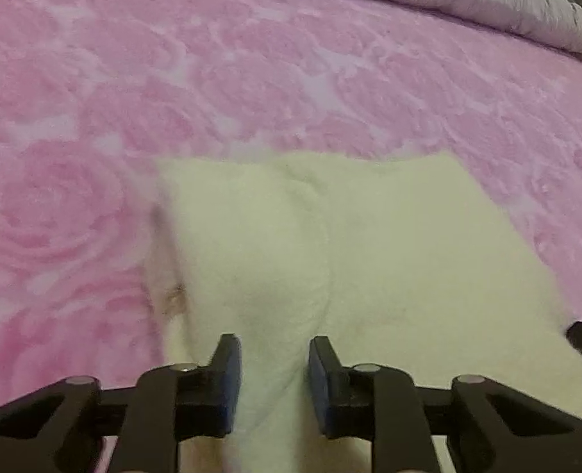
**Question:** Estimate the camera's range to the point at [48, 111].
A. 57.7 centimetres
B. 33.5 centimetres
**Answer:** B

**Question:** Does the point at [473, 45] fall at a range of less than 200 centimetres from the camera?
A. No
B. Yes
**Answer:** B

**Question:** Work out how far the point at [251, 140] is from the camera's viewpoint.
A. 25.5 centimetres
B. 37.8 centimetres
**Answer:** B

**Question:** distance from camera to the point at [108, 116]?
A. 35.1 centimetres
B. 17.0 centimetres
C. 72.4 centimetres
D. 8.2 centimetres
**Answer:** A

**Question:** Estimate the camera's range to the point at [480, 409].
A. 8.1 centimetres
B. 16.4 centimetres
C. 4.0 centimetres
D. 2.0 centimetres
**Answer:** A

